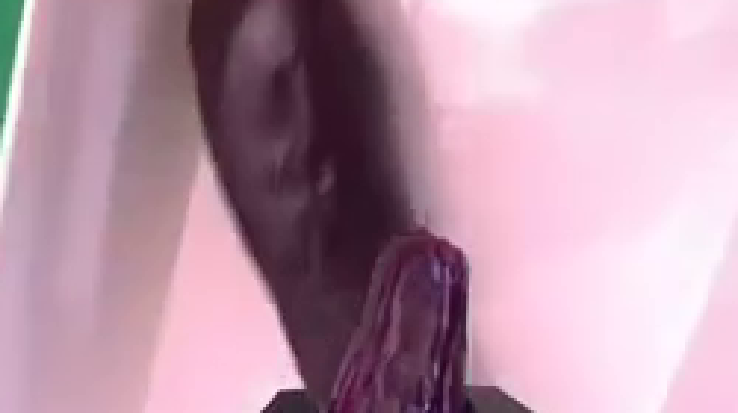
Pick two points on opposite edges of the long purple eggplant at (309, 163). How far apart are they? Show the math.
Real span: about 3.6 cm
Opposite edges: (220, 182), (393, 146)
Apparent span = sqrt((393 - 220)^2 + (182 - 146)^2) = 177 px
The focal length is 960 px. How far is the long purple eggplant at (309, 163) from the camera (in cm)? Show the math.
Depth = focal length * real span / apparent span = 960 * 3.6 / 177 = 19.5 cm
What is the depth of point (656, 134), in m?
0.21
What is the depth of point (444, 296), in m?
0.10
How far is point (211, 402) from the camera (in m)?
0.26
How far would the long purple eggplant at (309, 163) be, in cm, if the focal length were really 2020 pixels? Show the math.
Depth = focal length * real span / apparent span = 2020 * 3.6 / 177 = 41.1 cm
